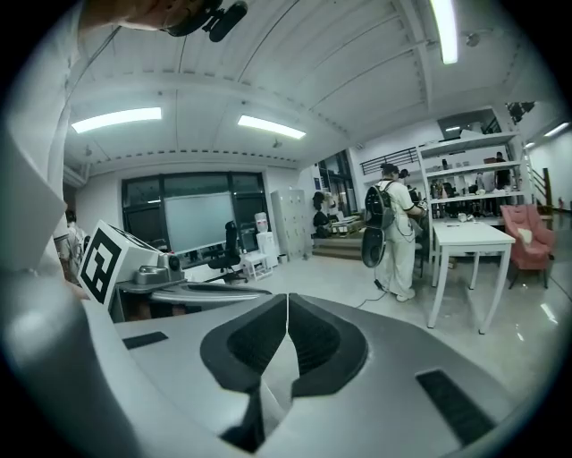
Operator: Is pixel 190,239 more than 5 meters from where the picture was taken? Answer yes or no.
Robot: no
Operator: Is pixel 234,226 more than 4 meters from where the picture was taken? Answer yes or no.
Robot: no
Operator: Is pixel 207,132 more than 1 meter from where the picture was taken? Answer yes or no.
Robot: yes
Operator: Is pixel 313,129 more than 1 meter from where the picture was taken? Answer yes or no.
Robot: yes
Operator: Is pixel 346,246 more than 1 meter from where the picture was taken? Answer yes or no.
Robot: yes
